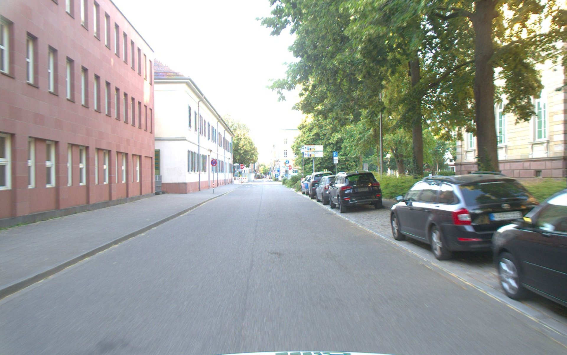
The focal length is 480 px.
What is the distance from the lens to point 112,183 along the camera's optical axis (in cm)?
2262

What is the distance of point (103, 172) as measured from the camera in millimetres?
21680

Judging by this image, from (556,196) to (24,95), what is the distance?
1413 cm

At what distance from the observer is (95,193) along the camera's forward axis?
20.3 metres

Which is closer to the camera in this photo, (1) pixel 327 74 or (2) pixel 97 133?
(1) pixel 327 74

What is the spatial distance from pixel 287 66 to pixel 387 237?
9115mm

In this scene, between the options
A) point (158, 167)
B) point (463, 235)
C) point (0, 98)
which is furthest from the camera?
point (158, 167)

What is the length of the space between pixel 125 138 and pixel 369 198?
13.2m

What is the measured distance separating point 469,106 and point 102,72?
16.2 m

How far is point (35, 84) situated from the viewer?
15099mm

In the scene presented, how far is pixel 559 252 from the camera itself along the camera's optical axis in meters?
5.13

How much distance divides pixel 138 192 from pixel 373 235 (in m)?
19.1

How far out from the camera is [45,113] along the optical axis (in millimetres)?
15487

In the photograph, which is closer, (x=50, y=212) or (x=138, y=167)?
(x=50, y=212)

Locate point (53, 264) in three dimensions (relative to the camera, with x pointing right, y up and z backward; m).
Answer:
(-4.02, -1.47, -8.17)

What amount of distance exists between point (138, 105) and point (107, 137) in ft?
20.8

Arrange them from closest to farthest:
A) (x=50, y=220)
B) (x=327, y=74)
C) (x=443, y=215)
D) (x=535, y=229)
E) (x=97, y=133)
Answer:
1. (x=535, y=229)
2. (x=443, y=215)
3. (x=50, y=220)
4. (x=327, y=74)
5. (x=97, y=133)

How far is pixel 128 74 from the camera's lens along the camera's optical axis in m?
25.7

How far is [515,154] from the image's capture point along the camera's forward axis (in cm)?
3432

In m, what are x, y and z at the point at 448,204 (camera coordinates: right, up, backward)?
(2.83, -0.50, -8.40)

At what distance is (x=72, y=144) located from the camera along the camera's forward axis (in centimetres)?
1795

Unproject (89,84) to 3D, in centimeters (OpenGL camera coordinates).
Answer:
(-817, 354, -1965)
